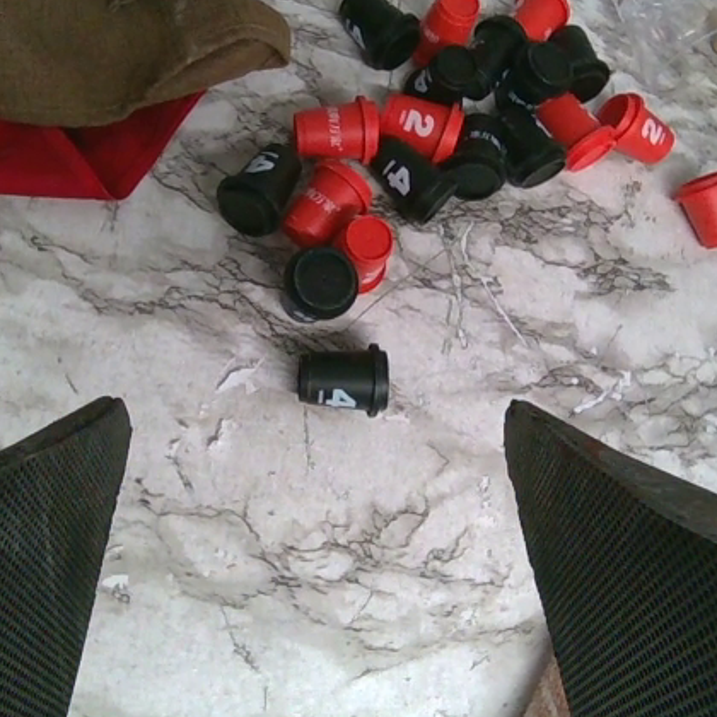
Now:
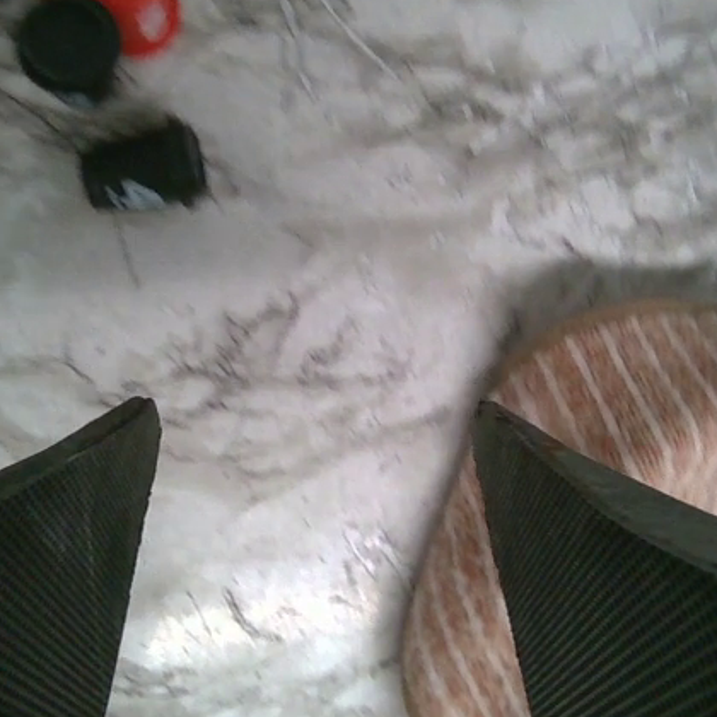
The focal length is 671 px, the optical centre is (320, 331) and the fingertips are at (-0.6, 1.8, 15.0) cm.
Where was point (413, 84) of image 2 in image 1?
[538, 353]
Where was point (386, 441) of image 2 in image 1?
[481, 640]
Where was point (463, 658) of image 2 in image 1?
out of view
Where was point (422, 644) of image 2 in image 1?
out of view
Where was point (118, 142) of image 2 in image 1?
[326, 353]
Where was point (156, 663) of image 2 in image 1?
out of view
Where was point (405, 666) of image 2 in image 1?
out of view
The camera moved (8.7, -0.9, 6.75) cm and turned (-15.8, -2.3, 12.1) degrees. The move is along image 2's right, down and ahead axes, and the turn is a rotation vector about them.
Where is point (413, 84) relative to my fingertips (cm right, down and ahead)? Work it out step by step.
Same point in image 1: (538, 353)
Lens distortion: small
With the camera's turn undone = (538, 353) rotated by (15.8, 2.3, -12.1) degrees = (557, 112)
Parallax in x = 557 - 413 = 144 px
Pixels from centre = 557 - 320 = 237 px
Depth = (focal length × move right - pixels from centre × move ahead) / parallax = (671 × 8.7 - 237 × 6.75) / 144 = (5837.7 - 1599.75) / 144 = 4237.95 / 144 = 29.4 cm
Right of the camera = (x - centre x) × depth / focal length = (413 - 320) × 29.4 / 671 = 4.1 cm
Down from the camera = (y - centre y) × depth / focal length = (84 - 331) × 29.4 / 671 = -10.8 cm
From the fingertips = (right, down, depth) - fingertips = (4.1, -10.8, 29.4) - (-0.6, 1.8, 15.0) = (4.7, -12.6, 14.4) cm
Would the fingertips close on that exact spot? no
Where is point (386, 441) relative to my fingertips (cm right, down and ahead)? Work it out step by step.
Same point in image 1: (481, 640)
Lens distortion: small
With the camera's turn undone = (481, 640) rotated by (15.8, 2.3, -12.1) degrees = (535, 400)
Parallax in x = 535 - 386 = 149 px
Pixels from centre = 535 - 320 = 215 px
Depth = (focal length × move right - pixels from centre × move ahead) / parallax = (671 × 8.7 - 215 × 6.75) / 149 = (5837.7 - 1451.25) / 149 = 4386.45 / 149 = 29.4 cm
Right of the camera = (x - centre x) × depth / focal length = (386 - 320) × 29.4 / 671 = 2.9 cm
Down from the camera = (y - centre y) × depth / focal length = (441 - 331) × 29.4 / 671 = 4.8 cm
From the fingertips = (right, down, depth) - fingertips = (2.9, 4.8, 29.4) - (-0.6, 1.8, 15.0) = (3.5, 3.0, 14.4) cm
Would the fingertips close on that exact spot? no
